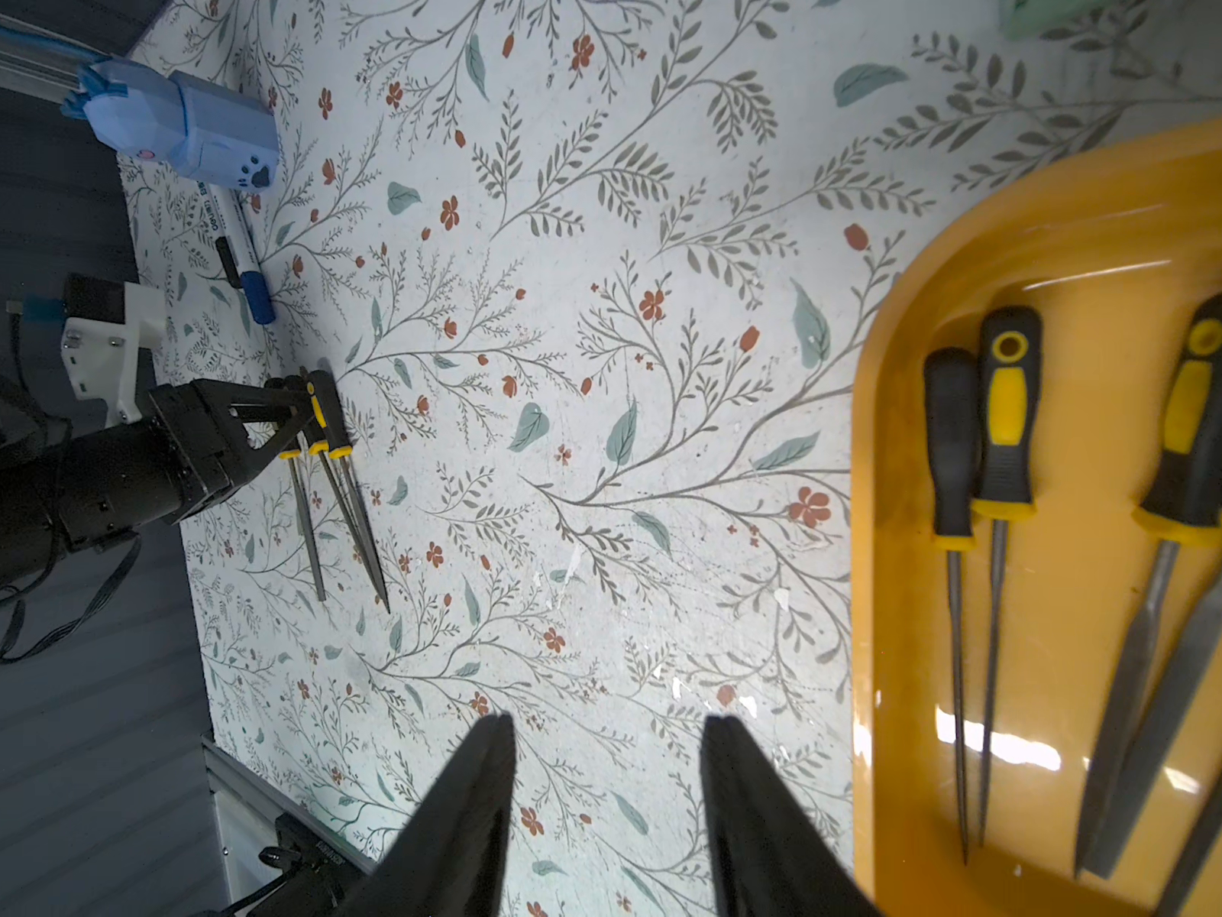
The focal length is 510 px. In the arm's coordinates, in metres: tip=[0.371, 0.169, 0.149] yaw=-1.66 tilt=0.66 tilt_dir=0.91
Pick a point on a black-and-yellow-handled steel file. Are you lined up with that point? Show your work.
Black-and-yellow-handled steel file: pixel (1003, 504)
Going straight down, the gripper lands at: (802, 542)
Error right in the picture ≈ 0.064 m
Error up in the picture ≈ 0.027 m
Picture right, in the arm's axes = (cos(yaw), sin(yaw)) = (cos(-1.66), sin(-1.66)) = (-0.089, -0.996)
Picture up, in the arm's axes = (-sin(yaw), cos(yaw)) = (0.996, -0.089)
Move = error right × picture right + error up × picture up = 0.064 × (-0.089, -0.996) + 0.027 × (0.996, -0.089) = (0.021, -0.066) m
Target = tip + move = (0.371, 0.169) + (0.021, -0.066) = (0.392, 0.103) m
Distance to move = √(0.021² + (-0.066)²) = 0.069 m
Lined up (within 0.02 m)? 0.069 ≥ 0.02, so no
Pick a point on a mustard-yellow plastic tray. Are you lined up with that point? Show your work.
Mustard-yellow plastic tray: pixel (1171, 218)
Going straight down, the gripper lands at: (802, 542)
Error right in the picture ≈ 0.091 m
Error up in the picture ≈ 0.103 m
Picture right, in the arm's axes = (cos(yaw), sin(yaw)) = (cos(-1.66), sin(-1.66)) = (-0.089, -0.996)
Picture up, in the arm's axes = (-sin(yaw), cos(yaw)) = (0.996, -0.089)
Move = error right × picture right + error up × picture up = 0.091 × (-0.089, -0.996) + 0.103 × (0.996, -0.089) = (0.094, -0.100) m
Target = tip + move = (0.371, 0.169) + (0.094, -0.100) = (0.465, 0.069) m
Distance to move = √(0.094² + (-0.100)²) = 0.137 m
Lined up (within 0.02 m)? 0.137 ≥ 0.02, so no
